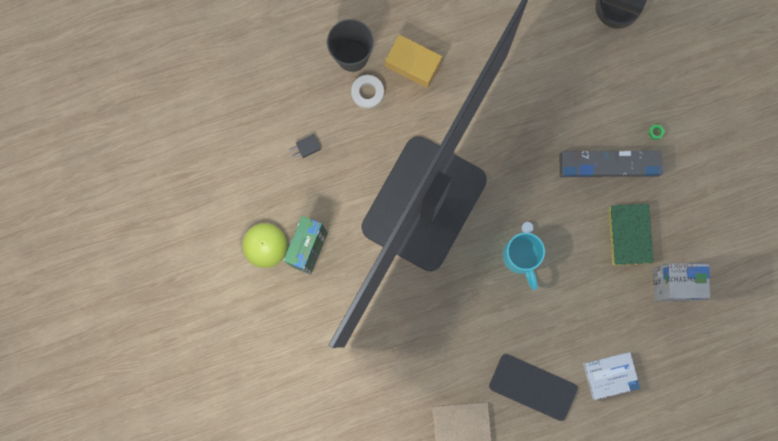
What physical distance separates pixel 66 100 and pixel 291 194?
18.48 inches

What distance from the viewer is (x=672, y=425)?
85.65 inches

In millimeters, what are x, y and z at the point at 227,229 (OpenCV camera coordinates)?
(-305, 16, 2221)

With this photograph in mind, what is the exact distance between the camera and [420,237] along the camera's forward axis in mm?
2206

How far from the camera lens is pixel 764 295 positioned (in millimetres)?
2199

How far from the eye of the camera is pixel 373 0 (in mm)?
2266

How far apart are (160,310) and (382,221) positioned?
45.0 cm

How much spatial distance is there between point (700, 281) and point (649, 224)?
167mm

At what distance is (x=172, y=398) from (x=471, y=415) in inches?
21.94

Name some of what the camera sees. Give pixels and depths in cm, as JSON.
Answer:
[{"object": "box", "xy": [305, 245], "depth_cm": 204.0}]

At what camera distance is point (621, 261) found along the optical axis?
7.158 ft

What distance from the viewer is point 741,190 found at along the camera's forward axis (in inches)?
87.42

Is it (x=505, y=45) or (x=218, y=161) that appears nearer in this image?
(x=505, y=45)

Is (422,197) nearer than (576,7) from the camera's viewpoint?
Yes

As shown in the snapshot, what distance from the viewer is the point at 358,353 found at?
219.5 cm

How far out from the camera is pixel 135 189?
7.319 ft

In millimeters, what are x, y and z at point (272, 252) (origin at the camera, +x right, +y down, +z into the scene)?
(-212, 58, 2145)
